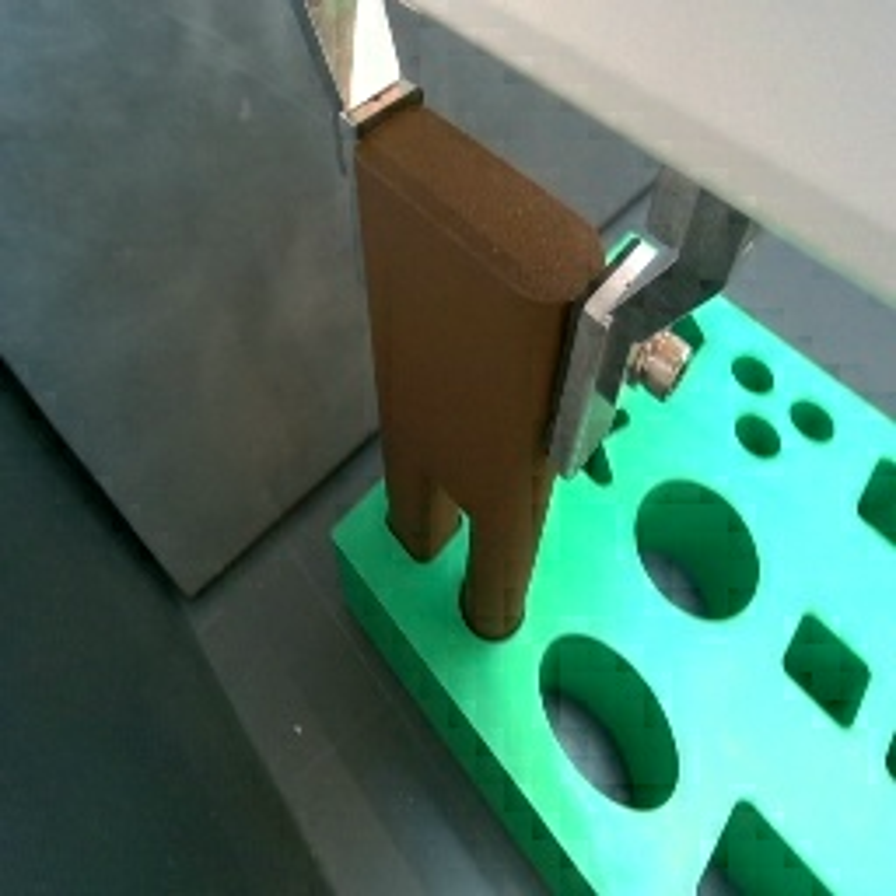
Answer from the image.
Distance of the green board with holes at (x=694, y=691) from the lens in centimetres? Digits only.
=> 20.4
